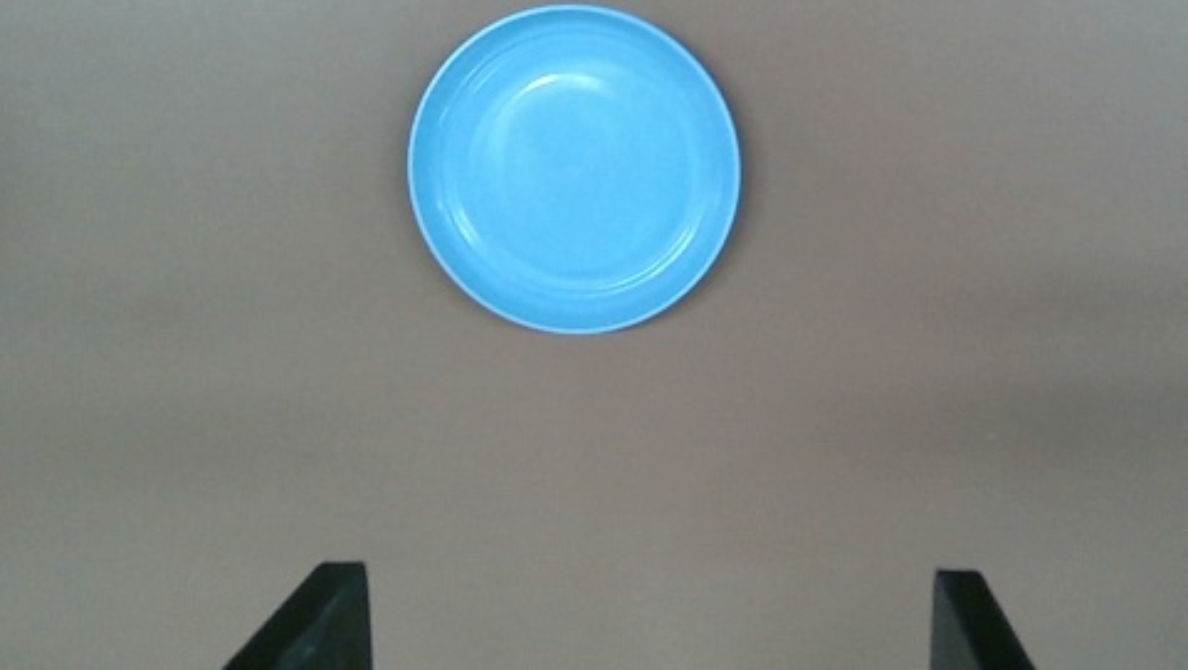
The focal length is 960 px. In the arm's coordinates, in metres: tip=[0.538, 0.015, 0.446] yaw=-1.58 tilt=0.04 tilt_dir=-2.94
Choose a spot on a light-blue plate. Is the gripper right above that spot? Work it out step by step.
Light-blue plate: at (571, 137)
Where the gripper would land: (691, 223)
Gap right in the picture ≈ -0.072 m
Gap up in the picture ≈ 0.053 m
Picture right, in the arm's axes = (cos(yaw), sin(yaw)) = (cos(-1.58), sin(-1.58)) = (-0.009, -1.000)
Picture up, in the arm's axes = (-sin(yaw), cos(yaw)) = (1.000, -0.009)
Move = gap right · picture right + gap up · picture up = -0.072 · (-0.009, -1.000) + 0.053 · (1.000, -0.009) = (0.054, 0.072) m
New position = tip + move = (0.538, 0.015) + (0.054, 0.072) = (0.592, 0.087) m
Distance to move = √(0.054² + 0.072²) = 0.090 m
Lined up (within 0.02 m)? 0.090 ≥ 0.02, so no
